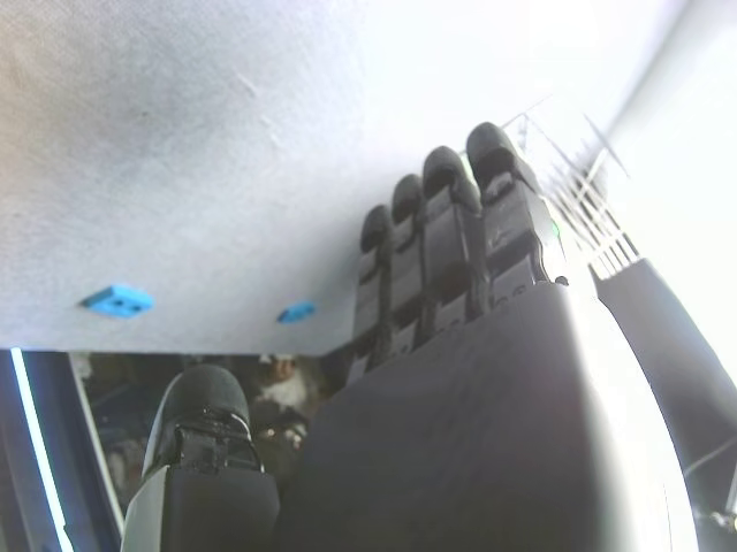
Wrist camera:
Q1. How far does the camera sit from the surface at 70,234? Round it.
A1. around 21 centimeters

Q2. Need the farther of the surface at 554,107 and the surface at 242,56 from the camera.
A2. the surface at 554,107

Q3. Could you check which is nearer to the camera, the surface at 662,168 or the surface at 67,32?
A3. the surface at 67,32

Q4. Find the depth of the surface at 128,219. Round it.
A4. around 23 centimeters

